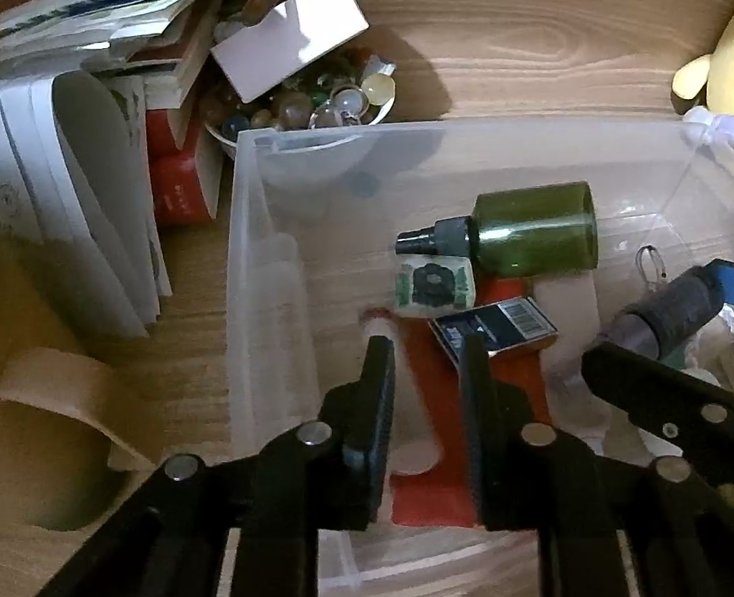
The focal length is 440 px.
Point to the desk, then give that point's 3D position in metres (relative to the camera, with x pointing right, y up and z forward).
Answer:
[504,5], at (0.088, 0.197, 0.239)

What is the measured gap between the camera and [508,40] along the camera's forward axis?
262mm

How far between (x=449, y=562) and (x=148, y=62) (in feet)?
0.72

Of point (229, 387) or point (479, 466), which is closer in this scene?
point (479, 466)

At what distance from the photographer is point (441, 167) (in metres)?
0.18

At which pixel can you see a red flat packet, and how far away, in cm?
(446, 421), 14.5 cm

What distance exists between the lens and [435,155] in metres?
0.18

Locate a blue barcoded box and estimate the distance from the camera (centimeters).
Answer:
[493, 324], 17.6 centimeters

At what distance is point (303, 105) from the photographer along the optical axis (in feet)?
0.65

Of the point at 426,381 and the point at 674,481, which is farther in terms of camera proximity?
the point at 426,381

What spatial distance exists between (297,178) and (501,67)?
0.20m

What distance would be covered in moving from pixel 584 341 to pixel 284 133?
0.15 metres

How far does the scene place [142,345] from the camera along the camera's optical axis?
195 millimetres

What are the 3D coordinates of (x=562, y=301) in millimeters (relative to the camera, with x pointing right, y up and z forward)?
(90, -3, 190)

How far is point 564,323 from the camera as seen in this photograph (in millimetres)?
183

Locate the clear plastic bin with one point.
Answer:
[246, 220]

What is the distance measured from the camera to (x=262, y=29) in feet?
0.57

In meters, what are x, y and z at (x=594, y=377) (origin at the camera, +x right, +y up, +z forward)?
(0.068, -0.026, 0.121)

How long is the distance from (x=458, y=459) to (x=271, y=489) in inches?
3.21

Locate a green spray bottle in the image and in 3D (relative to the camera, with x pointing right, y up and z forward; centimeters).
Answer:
[532,227], at (7.1, 3.0, 17.9)

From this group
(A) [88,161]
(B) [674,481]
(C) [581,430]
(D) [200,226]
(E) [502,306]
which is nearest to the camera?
(B) [674,481]

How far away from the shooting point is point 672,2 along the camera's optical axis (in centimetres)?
23.1
